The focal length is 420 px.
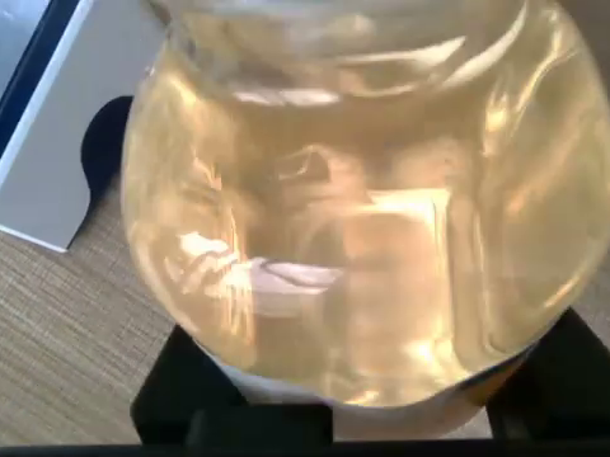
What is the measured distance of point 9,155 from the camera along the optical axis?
0.15 metres

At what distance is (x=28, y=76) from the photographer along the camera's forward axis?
151 millimetres

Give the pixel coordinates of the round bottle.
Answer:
[369, 217]

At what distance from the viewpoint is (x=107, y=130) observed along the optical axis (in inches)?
7.18

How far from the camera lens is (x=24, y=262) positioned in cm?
17.7

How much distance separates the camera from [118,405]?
6.82 inches

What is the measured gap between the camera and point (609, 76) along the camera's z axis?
18.2 cm

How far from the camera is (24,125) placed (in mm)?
151
